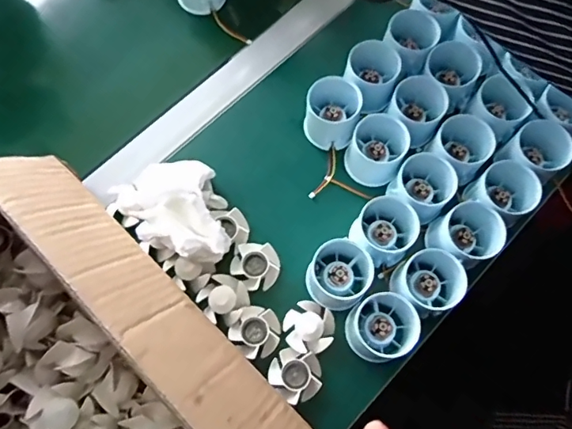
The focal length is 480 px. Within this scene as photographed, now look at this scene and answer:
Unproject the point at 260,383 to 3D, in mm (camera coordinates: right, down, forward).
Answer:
(-19, 128, 366)

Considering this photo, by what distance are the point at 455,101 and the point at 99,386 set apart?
0.418 m

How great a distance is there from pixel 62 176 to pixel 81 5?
1.458ft

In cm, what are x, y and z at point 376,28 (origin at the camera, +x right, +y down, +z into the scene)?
(9.8, -20.1, 51.9)

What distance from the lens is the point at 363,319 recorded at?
425 mm

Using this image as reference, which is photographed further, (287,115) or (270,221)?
(287,115)

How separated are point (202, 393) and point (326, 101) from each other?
30.5cm

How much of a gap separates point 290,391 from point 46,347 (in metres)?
0.196

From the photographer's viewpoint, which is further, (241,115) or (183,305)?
(241,115)

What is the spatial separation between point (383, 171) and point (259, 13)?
1.034 ft

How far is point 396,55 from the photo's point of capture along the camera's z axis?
474mm

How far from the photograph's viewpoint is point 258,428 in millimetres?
325

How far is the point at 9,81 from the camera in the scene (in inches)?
30.23

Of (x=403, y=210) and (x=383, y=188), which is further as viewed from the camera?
(x=383, y=188)

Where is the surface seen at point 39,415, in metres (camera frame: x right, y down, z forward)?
(-0.177, 0.145, 0.348)

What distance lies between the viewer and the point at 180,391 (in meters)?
0.312

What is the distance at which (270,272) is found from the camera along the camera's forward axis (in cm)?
44.7

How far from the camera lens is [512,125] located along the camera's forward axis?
0.461m

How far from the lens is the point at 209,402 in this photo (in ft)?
1.044

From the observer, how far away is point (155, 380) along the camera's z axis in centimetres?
30.8

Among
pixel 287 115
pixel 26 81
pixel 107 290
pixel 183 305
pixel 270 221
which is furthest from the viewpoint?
pixel 26 81

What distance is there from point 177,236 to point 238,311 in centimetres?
8.4

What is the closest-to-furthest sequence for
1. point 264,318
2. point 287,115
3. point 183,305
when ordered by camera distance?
point 183,305, point 264,318, point 287,115
